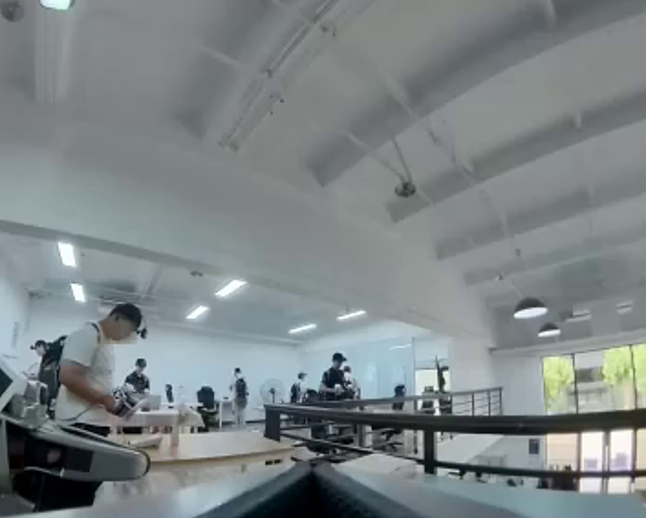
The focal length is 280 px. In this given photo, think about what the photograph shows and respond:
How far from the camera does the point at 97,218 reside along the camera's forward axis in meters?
1.79

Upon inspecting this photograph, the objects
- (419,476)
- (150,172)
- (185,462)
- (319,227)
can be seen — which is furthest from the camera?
(319,227)

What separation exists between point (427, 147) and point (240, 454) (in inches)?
142.23

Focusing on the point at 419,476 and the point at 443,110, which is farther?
the point at 443,110

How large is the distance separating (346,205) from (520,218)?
296.7cm

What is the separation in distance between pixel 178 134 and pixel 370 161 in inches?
85.50

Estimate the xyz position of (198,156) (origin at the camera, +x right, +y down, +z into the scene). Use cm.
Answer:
(-117.3, -103.1, 257.5)

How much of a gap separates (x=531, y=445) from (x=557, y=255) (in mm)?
5003

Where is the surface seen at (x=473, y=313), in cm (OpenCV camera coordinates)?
(345.8, 112.4, 585.8)

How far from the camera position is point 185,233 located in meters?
2.25

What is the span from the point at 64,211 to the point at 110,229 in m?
0.38

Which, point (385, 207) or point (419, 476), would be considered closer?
point (419, 476)

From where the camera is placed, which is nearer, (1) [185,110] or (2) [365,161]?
(1) [185,110]

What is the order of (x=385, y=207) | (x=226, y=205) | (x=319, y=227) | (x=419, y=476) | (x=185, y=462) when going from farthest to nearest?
1. (x=385, y=207)
2. (x=319, y=227)
3. (x=226, y=205)
4. (x=185, y=462)
5. (x=419, y=476)

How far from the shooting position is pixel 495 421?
0.92m

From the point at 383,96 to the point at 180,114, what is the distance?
1906mm

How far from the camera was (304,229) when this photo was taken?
3.24m

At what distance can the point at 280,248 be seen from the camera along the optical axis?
289.7cm

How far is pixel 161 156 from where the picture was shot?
7.717ft

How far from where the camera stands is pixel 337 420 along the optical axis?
1531 mm

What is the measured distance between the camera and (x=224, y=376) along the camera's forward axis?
6.11 meters

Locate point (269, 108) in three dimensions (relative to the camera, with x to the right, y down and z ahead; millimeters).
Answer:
(-431, -1290, 2312)

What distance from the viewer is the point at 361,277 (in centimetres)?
365.1
